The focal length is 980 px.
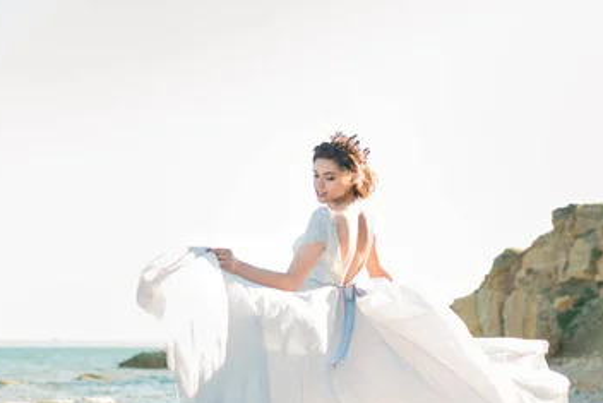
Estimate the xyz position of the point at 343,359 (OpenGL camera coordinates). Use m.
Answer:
(0.19, -0.73, -4.54)

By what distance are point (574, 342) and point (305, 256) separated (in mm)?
28401

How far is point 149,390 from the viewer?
3999 cm

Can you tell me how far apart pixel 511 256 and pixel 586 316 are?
6922mm

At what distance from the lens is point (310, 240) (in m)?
4.98

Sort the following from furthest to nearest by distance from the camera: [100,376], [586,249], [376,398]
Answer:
[100,376] > [586,249] > [376,398]

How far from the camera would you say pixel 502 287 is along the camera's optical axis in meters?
38.2

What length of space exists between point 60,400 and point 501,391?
28253 mm

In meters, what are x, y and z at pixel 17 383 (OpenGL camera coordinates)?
(-13.04, -8.35, -44.70)

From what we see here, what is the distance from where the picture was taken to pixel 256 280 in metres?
4.89

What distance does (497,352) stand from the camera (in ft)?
17.5

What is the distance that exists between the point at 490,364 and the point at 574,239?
31.5 m

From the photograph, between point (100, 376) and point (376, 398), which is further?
point (100, 376)

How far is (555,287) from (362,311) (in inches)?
1228

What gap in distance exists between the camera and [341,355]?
4.54m

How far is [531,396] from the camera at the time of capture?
493cm

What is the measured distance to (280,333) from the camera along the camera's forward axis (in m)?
4.55

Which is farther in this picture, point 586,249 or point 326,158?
point 586,249

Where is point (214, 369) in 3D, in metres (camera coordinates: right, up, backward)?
(-0.40, -0.78, -4.54)

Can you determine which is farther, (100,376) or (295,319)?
(100,376)

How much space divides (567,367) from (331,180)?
22.9m

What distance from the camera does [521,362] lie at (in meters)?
5.30

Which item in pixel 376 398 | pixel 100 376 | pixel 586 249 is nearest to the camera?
pixel 376 398
